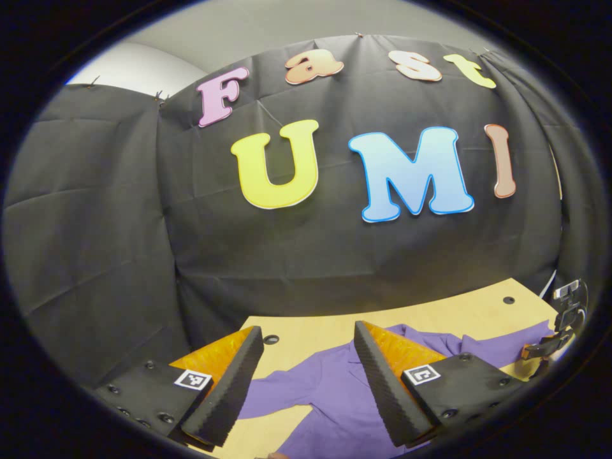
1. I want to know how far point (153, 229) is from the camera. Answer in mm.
about 838 mm
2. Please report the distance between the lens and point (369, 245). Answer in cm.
about 64.9 cm
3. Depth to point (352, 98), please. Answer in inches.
about 23.1 in
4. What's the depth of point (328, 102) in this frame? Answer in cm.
about 61.7 cm
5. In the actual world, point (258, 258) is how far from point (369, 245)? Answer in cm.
about 41.7 cm
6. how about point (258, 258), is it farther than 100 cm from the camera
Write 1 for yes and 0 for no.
0
